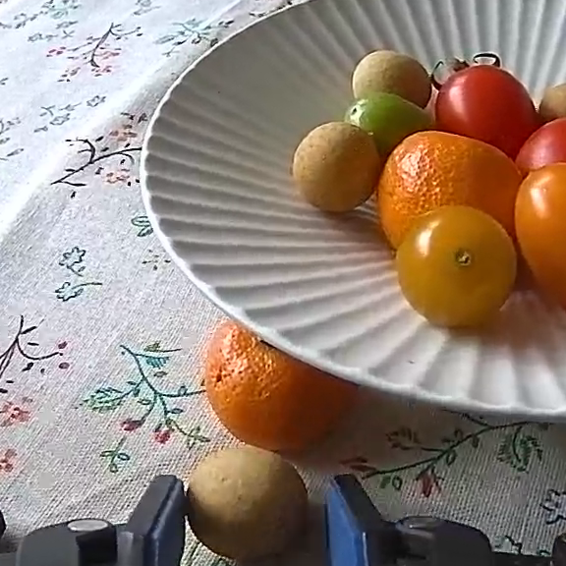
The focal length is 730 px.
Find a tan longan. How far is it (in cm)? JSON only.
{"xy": [247, 502], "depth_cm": 13.5}
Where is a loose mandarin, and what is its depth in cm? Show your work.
Pixel: (274, 392)
Endpoints: (201, 361), (332, 434)
Apparent size = sqrt((332 - 201)^2 + (434 - 361)^2) = 150 px
Physical size: about 3.6 cm
Depth = focal length * physical size / apparent size = 730 * 3.6 / 150 = 17.5 cm
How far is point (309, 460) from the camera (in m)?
0.18
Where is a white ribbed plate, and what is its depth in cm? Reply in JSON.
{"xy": [250, 205], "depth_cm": 20.3}
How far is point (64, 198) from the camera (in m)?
0.26
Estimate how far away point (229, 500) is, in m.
0.14
